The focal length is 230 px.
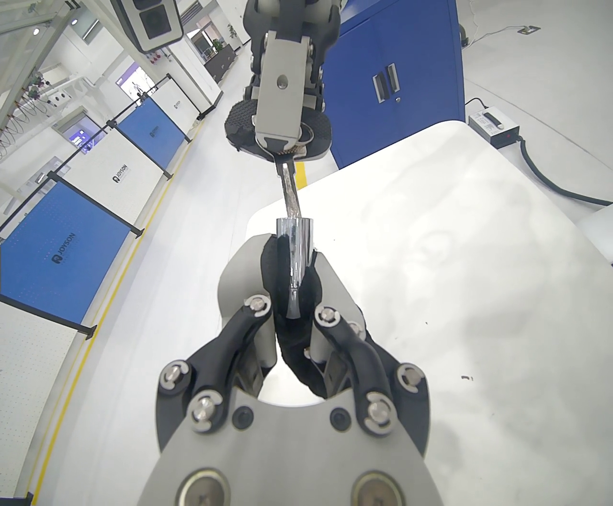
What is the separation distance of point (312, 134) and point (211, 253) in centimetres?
189.4

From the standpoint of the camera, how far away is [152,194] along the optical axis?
3498 millimetres

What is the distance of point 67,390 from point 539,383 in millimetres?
3119

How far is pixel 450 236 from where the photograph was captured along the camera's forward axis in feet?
1.21

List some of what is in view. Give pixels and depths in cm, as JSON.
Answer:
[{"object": "key", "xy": [289, 188], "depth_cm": 12.3}, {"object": "lock", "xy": [297, 254], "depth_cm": 11.4}, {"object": "blue cabinet", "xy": [399, 72], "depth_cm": 86.5}]

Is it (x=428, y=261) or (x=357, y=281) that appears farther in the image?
(x=357, y=281)

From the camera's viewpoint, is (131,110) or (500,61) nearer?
(500,61)

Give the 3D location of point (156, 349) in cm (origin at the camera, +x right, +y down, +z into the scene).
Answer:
(-96.6, 65.3, 158.1)

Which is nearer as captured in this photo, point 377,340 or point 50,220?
point 377,340

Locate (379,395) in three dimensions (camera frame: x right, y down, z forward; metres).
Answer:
(0.024, 0.039, 0.063)

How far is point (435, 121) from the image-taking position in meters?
1.01

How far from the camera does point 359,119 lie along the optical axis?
998 mm

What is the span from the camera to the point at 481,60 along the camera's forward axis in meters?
1.49

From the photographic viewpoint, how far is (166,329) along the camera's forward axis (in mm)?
1645

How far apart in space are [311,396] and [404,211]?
364mm

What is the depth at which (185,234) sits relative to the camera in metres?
2.36

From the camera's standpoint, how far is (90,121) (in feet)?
13.34

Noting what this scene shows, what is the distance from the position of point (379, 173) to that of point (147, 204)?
3743 millimetres
